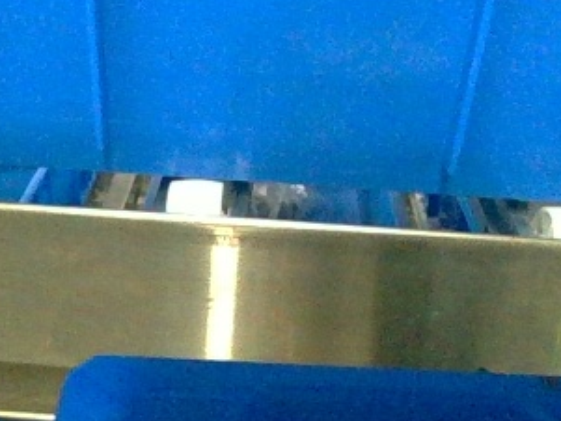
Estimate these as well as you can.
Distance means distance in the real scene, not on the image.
* **dist the point at (468, 97) to the point at (248, 81):** 83 mm
* **the point at (468, 97) depth from viewpoint:** 288 mm
* **camera range to the point at (358, 67):** 287 mm
* **the point at (142, 321) depth estimate:** 249 mm
* **the point at (248, 81) camera depth:** 291 mm
* **the point at (66, 164) depth value:** 311 mm
